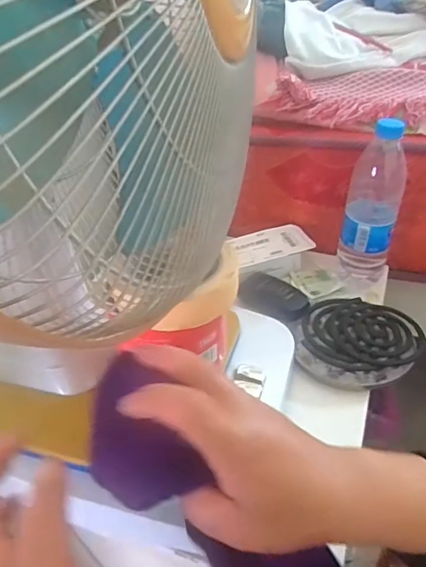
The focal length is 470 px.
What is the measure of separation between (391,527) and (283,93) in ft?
1.843

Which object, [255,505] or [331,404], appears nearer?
[255,505]

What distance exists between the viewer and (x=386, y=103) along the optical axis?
64.8 centimetres

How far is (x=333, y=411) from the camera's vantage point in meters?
0.503

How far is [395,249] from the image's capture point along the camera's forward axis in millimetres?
680

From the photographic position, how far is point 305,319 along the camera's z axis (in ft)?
1.866

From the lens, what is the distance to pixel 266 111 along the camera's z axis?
0.681 m

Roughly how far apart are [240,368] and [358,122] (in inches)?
14.95

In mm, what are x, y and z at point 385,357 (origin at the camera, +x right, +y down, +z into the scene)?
(190, 81, 521)

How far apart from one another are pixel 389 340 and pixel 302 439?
0.976ft

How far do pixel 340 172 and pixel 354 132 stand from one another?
0.056m

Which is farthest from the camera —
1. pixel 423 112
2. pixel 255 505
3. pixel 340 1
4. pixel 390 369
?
pixel 340 1

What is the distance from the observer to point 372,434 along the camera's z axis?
98.2 centimetres

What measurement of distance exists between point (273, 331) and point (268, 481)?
0.879 feet

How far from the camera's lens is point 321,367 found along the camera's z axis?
20.80 inches

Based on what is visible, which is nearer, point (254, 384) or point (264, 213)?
point (254, 384)

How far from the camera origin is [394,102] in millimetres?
647

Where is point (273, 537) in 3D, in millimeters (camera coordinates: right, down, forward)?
(33, 140, 265)

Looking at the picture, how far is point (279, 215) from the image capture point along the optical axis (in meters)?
0.725

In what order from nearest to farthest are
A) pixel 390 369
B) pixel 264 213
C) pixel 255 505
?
1. pixel 255 505
2. pixel 390 369
3. pixel 264 213

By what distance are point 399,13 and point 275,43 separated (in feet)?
0.897

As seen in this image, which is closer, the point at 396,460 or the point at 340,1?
the point at 396,460

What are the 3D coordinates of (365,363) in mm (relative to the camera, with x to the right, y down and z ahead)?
(168, 88, 522)
